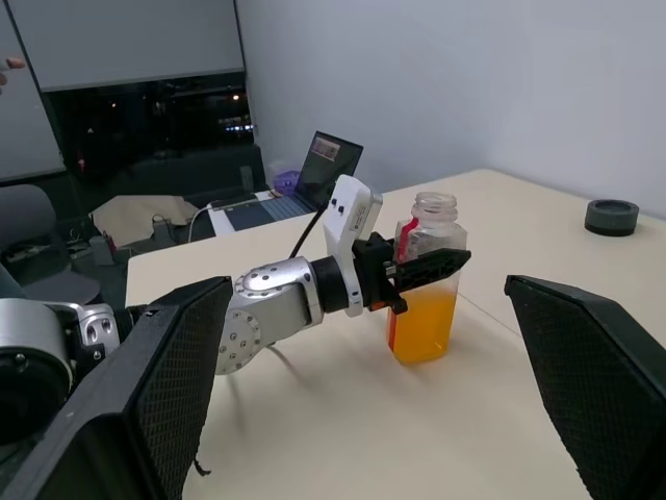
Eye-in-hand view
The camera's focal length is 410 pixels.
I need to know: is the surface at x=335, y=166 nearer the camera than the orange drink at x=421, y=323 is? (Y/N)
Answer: N.
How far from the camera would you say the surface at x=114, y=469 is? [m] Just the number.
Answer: 0.057
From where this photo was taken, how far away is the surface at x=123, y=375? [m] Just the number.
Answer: 0.061
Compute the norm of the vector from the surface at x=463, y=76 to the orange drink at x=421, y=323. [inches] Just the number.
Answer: 25.6
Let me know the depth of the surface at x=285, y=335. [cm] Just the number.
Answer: 31.9
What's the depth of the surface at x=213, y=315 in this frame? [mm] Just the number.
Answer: 90
